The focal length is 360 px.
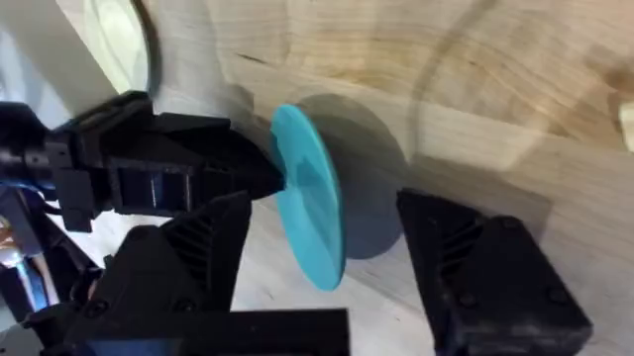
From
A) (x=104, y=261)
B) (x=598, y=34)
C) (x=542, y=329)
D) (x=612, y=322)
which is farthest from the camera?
(x=104, y=261)

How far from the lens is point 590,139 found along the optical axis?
0.146m

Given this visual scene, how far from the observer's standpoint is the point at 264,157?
0.870 feet

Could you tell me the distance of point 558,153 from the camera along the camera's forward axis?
0.155 m

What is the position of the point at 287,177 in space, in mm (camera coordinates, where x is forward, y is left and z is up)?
(251, 23, -3)

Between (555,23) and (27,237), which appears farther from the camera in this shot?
(27,237)

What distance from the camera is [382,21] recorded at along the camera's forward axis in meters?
0.184

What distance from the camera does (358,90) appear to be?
0.206 meters

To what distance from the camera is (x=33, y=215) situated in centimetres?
131.6

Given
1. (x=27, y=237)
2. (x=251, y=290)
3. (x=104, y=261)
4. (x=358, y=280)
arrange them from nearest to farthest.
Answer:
(x=358, y=280)
(x=251, y=290)
(x=104, y=261)
(x=27, y=237)

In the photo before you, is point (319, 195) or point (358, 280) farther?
point (358, 280)

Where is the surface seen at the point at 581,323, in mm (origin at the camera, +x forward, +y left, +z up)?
(101, -73, -42)

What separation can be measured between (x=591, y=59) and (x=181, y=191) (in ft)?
0.684

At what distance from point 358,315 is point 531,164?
16.7cm

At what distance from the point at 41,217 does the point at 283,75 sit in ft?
4.953

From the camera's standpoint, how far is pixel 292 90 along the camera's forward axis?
236mm

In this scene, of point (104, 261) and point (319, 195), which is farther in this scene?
point (104, 261)

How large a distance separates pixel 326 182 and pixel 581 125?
0.361 ft

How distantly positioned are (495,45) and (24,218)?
166.9 cm

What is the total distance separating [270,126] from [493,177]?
151 millimetres

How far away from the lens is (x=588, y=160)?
0.488 ft

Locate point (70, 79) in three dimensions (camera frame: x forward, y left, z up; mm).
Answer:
(215, 149, 56)

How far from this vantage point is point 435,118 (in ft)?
0.602
